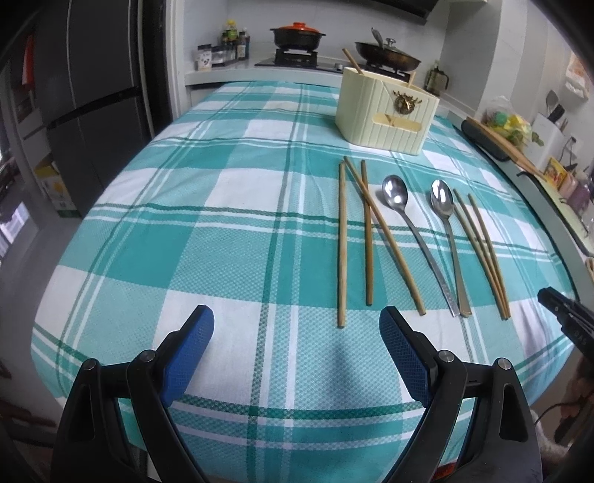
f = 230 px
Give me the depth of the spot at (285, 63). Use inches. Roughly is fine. The camera is 29 in from the spot at (285, 63).
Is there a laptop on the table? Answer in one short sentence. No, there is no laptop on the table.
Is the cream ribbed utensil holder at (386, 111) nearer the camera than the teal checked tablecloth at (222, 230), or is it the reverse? The teal checked tablecloth is the nearer one.
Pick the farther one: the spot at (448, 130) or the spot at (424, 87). Farther: the spot at (424, 87)
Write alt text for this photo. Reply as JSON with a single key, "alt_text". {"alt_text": "Chopsticks and two metal spoons laid out on a checked tablecloth beside a cream utensil holder, with a kitchen stove in the background."}
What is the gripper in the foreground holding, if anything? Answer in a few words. Nothing; it's empty.
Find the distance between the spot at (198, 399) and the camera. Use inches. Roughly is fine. Looks like 4 in.
